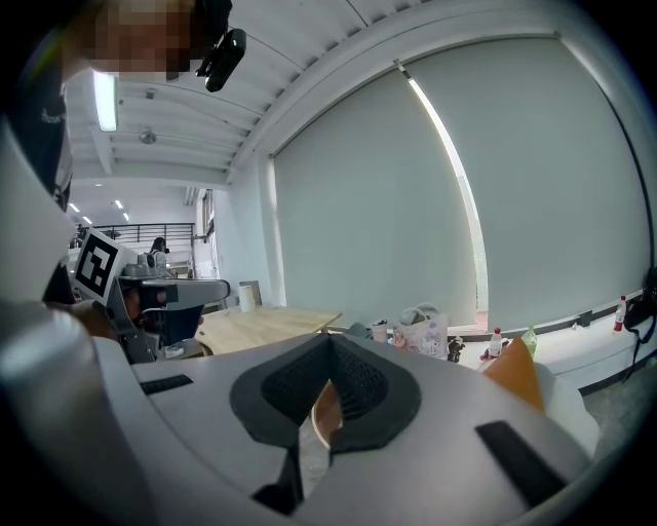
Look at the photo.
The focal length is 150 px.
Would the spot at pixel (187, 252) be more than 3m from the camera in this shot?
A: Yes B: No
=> A: Yes
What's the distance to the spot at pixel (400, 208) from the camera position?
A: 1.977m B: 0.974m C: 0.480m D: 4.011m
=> B: 0.974m
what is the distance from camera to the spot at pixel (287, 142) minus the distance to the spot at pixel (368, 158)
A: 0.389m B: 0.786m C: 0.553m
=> C: 0.553m
